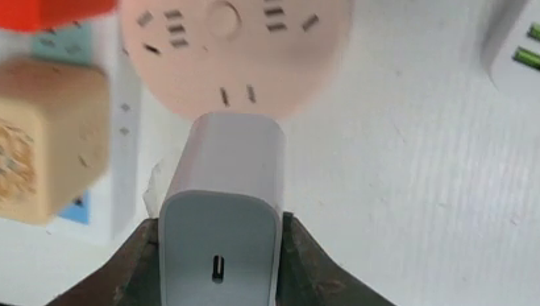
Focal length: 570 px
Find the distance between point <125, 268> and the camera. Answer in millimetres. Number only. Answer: 103
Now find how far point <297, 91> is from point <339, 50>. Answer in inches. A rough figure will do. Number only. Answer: 1
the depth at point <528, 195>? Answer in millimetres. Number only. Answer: 265
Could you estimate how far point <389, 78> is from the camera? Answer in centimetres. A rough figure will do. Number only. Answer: 26
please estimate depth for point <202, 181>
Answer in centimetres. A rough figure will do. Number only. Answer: 13
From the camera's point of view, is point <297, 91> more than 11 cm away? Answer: yep
